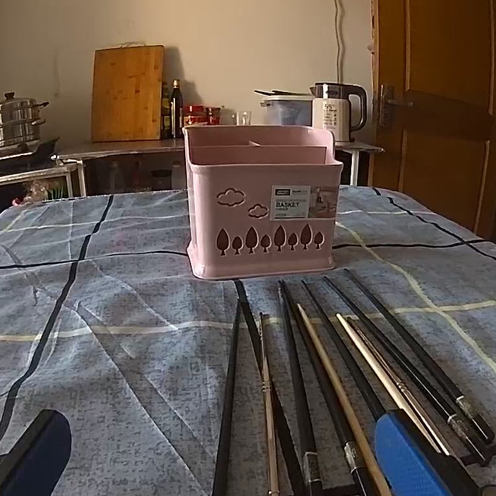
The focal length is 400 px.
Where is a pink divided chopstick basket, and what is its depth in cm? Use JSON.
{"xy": [262, 186], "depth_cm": 34.9}
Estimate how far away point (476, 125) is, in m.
1.419
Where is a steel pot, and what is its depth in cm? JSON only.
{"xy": [12, 123], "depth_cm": 124.4}
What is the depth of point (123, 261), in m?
0.410
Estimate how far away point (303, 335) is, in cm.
28.6
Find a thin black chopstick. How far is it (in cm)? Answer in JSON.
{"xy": [220, 488], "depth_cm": 17.4}
